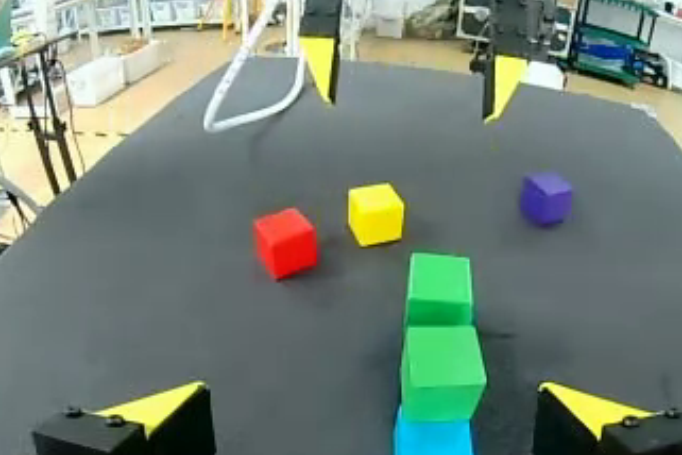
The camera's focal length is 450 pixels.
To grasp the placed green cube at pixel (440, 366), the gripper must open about 1.3 inches.
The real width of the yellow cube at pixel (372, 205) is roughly 1.4 inches.
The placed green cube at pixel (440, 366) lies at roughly 6.7 inches from the camera.
